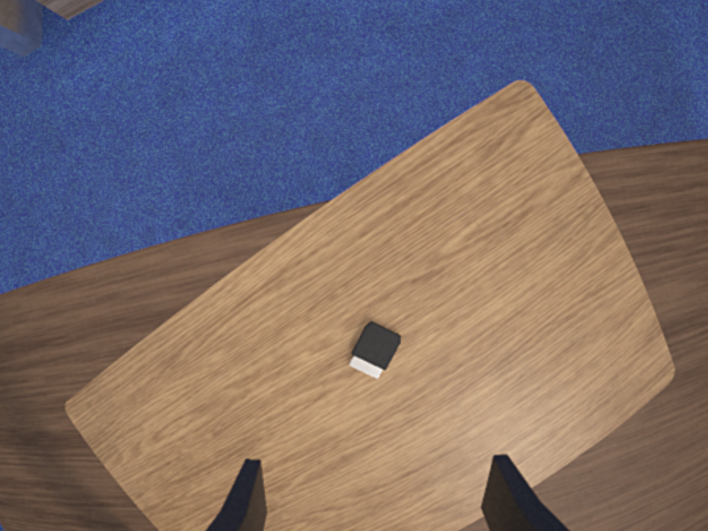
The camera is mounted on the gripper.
Prompt: Give the depth of the plug at 375,349 relative to the camera.
Response: 40.3 cm.

Prompt: How far do you reckon the surface at 617,125 is from the plug at 375,349?
Response: 107.6 cm.

Prompt: how far is it the surface at 256,156 to the surface at 205,146
Response: 14.8 cm.

Prompt: Do you think the surface at 617,125 or the surface at 506,451 is closer to the camera?
Response: The surface at 506,451.

Prompt: distance from camera to the surface at 398,3?
Response: 100.8 cm.

